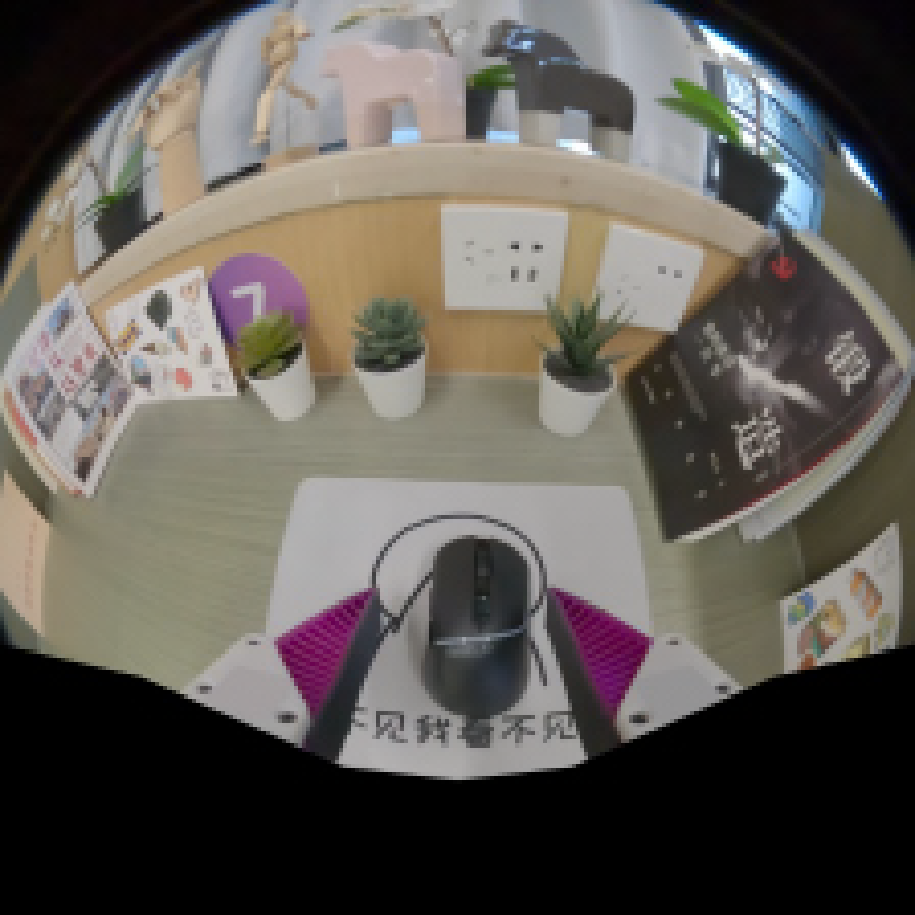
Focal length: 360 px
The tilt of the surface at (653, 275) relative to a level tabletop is 88°.
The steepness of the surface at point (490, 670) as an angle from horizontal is 22°.
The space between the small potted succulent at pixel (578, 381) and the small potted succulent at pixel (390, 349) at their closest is 9cm.
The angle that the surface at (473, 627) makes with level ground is 9°.
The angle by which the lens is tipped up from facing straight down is 35°.
